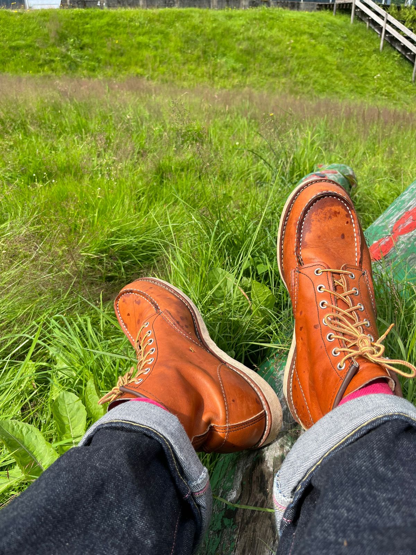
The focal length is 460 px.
(1) How far away does the pink sock at pixel (x=369, y=390) sit from the point where this was shot (cm)? Leave out the unit.
Solution: 55.7
(2) Is the selvedge denim cuff at pixel (x=172, y=449) more in the foreground than the brown leather boot at pixel (x=192, y=372)? True or false?
Solution: true
(3) Please determine whether the spot at pixel (x=256, y=319) is closer to the camera than the waxed tan shoelace at pixel (x=131, y=371). True or false?
Solution: false
